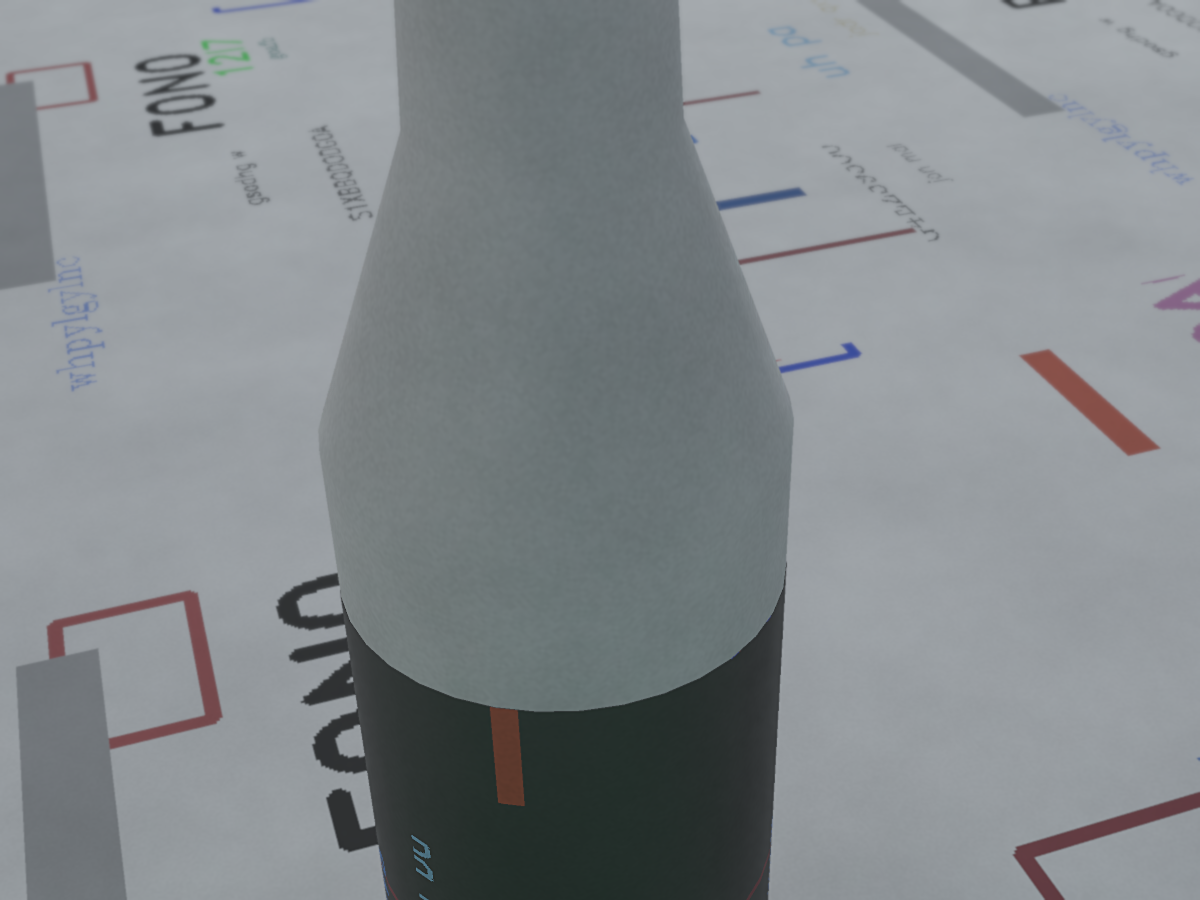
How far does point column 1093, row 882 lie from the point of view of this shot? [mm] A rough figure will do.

310

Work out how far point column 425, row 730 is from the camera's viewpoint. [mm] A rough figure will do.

198

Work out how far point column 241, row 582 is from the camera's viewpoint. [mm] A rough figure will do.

392

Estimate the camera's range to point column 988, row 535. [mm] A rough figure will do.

401

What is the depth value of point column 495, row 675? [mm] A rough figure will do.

187

